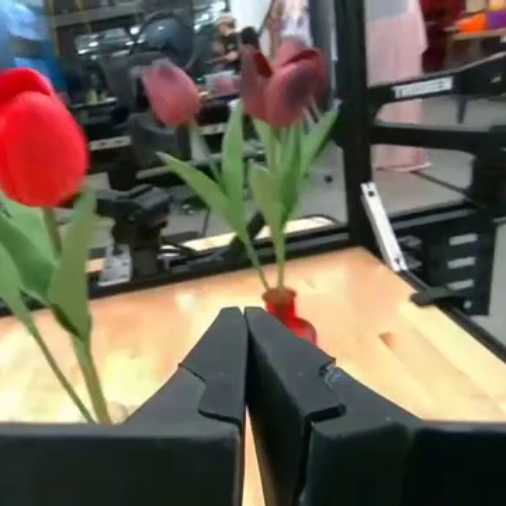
gripper opening for the maroon tulip at column 173, row 93 = 35 mm.
the maroon tulip at column 173, row 93 max extent = 53 mm.
nearer to lens (the maroon tulip at column 173, row 93 / the green stem at column 82, row 350) = The green stem.
